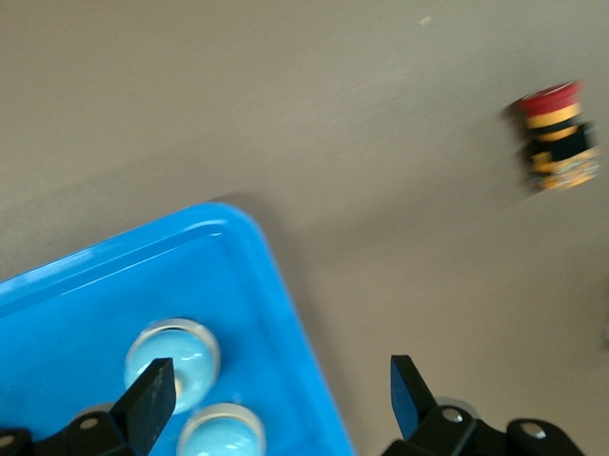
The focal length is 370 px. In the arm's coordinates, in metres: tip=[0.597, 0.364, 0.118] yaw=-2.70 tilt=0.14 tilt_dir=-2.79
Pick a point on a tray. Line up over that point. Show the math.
Tray: at (200, 265)
Where the gripper would land: (271, 298)
Gap right in the image ~ -0.049 m
Gap up in the image ~ 0.020 m
Image right, in the arm's axes = (cos(yaw), sin(yaw)) = (cos(-2.70), sin(-2.70)) = (-0.904, -0.427)
Image up, in the arm's axes = (-sin(yaw), cos(yaw)) = (0.427, -0.904)
Move = gap right * image right + gap up * image up = -0.049 * (-0.904, -0.427) + 0.020 * (0.427, -0.904) = (0.053, 0.003) m
Target = tip + move = (0.597, 0.364) + (0.053, 0.003) = (0.650, 0.367) m
Length of the move = sqrt(0.053**2 + 0.003**2) = 0.053 m
Lined up already (within 0.02 m)? 0.053 >= 0.02, so no
